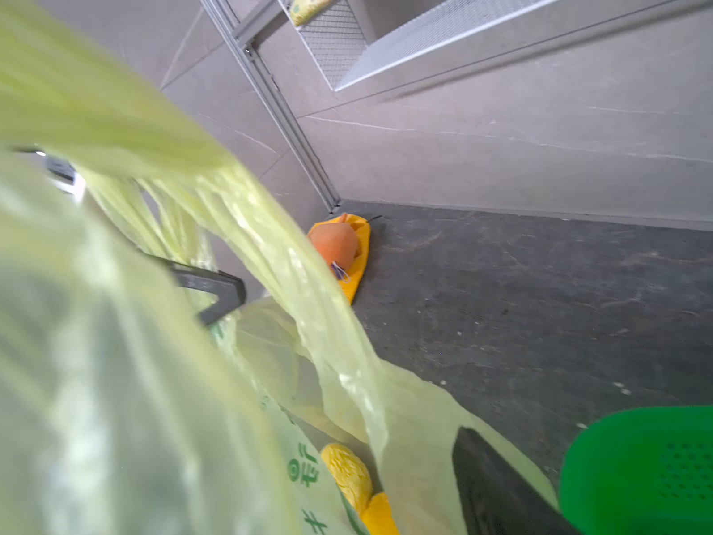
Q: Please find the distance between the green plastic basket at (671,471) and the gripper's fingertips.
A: 26.3 centimetres
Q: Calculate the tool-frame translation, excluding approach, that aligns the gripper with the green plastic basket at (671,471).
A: 22.5 centimetres to the right, then 11.9 centimetres down
